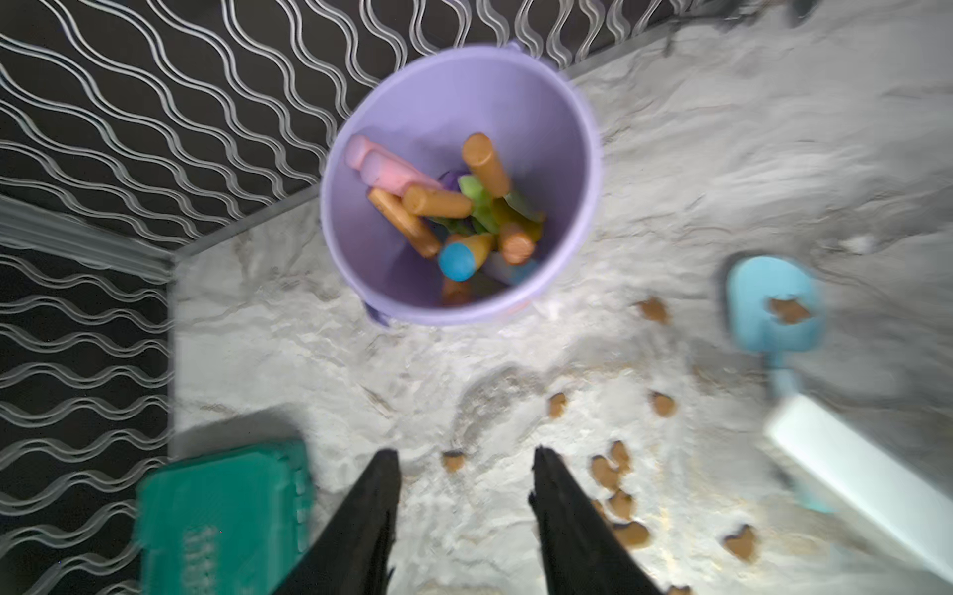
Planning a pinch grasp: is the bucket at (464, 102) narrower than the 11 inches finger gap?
Yes.
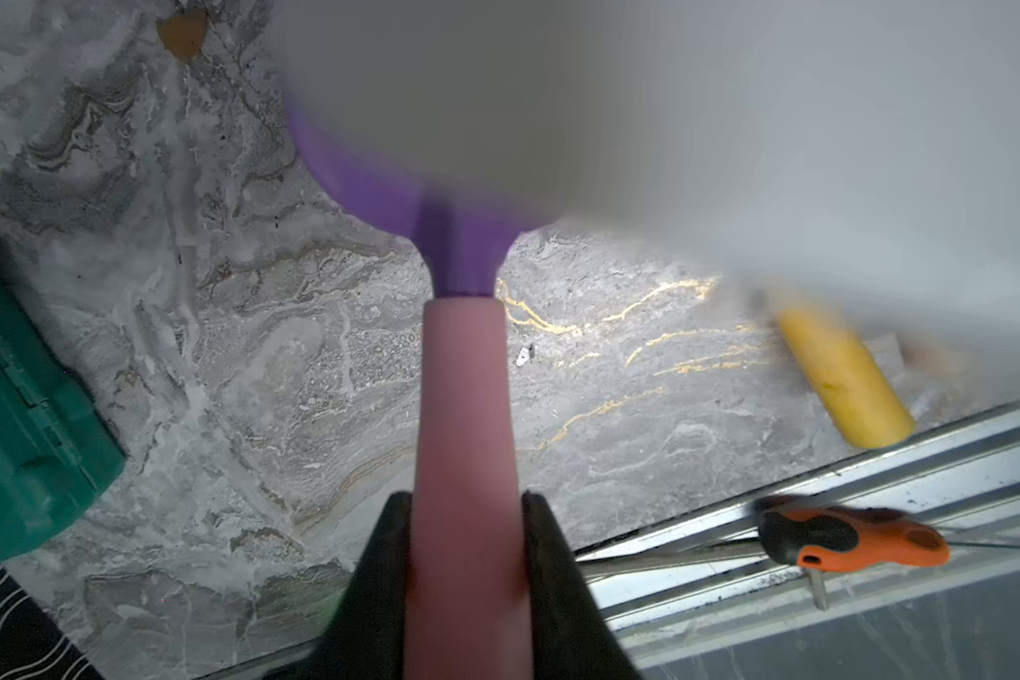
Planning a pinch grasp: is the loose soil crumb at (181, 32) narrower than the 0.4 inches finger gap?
No.
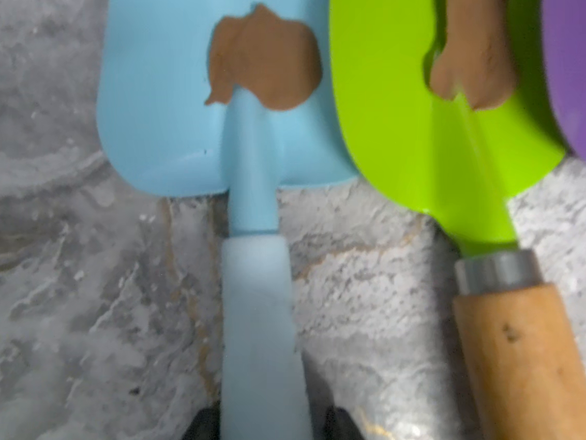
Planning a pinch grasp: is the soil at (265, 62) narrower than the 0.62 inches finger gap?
No.
